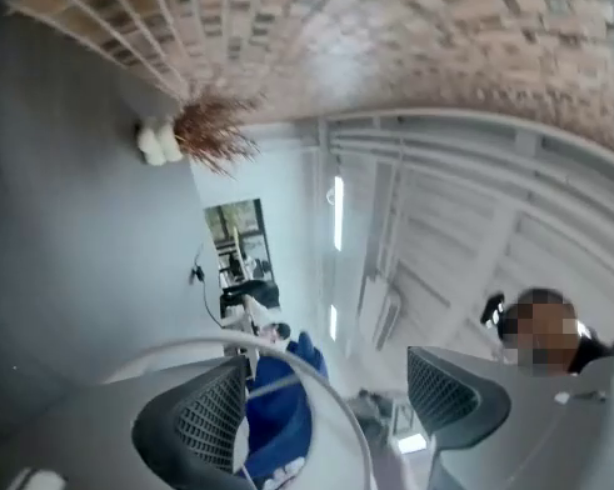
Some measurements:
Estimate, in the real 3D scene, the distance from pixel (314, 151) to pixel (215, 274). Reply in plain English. About 308 cm apart.
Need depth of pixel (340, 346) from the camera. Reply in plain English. That's 452 cm.
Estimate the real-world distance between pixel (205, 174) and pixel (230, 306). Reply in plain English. Straight line: 246 cm.
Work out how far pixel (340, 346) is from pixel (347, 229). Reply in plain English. Roughly 310 cm.
